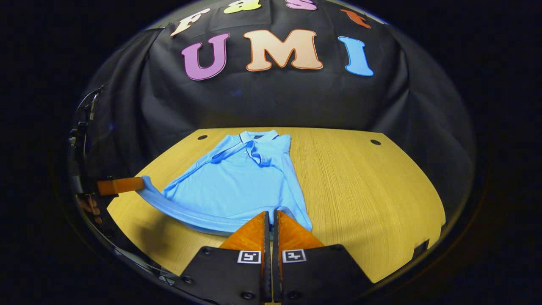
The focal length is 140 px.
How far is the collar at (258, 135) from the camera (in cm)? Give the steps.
Physical span ≈ 16.3 cm
Endpoints: (240, 137), (277, 135)
Span in the image = sqrt((277 - 240)^2 + (137 - 135)^2) = 37 px
Depth = focal length * physical span / span in the image = 140 * 16.3 / 37 = 61.7 cm
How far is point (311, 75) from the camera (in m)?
0.509
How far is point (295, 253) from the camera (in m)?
0.063
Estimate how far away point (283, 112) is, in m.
0.630
